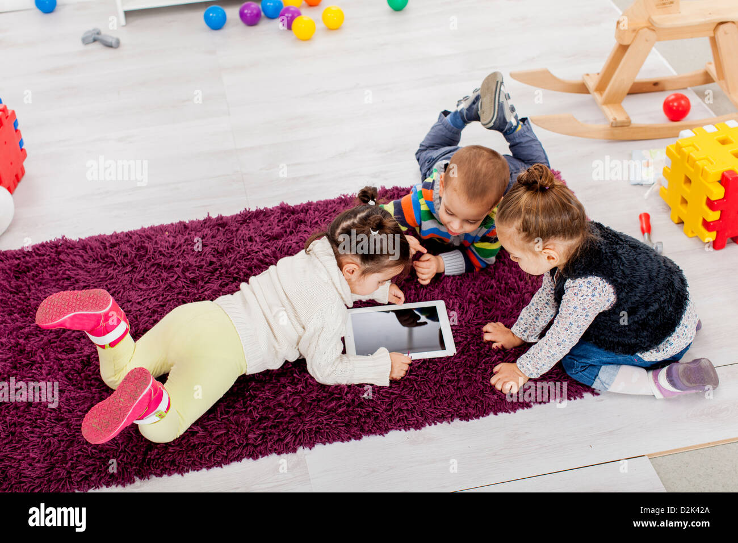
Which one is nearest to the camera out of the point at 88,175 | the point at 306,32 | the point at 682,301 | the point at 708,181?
the point at 682,301

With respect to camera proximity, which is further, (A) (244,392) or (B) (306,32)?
(B) (306,32)

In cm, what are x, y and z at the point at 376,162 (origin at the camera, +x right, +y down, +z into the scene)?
(2, -35, 216)

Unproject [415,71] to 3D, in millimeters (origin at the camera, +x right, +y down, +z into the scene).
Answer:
(169, -730, 2480)

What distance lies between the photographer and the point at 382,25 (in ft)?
8.86

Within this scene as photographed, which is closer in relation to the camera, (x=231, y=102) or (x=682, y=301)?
(x=682, y=301)

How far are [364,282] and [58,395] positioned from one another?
748 millimetres

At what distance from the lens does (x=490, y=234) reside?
5.71 ft

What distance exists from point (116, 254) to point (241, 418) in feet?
2.11

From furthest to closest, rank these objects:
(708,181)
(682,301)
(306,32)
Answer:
1. (306,32)
2. (708,181)
3. (682,301)

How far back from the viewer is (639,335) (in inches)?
55.9

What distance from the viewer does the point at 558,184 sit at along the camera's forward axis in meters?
1.27

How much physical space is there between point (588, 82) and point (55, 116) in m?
1.83

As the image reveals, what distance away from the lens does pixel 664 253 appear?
1854mm

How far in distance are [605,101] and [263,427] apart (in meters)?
1.54

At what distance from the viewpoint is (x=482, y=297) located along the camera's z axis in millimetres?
1745

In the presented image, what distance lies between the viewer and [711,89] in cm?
233

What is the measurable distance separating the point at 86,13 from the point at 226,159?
115cm

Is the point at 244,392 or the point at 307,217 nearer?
the point at 244,392

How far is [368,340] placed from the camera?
65.0 inches

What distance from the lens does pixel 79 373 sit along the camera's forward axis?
1.58 metres

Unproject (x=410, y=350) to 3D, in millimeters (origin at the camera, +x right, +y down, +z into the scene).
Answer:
(99, 191, 1632)

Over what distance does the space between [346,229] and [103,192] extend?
101 cm
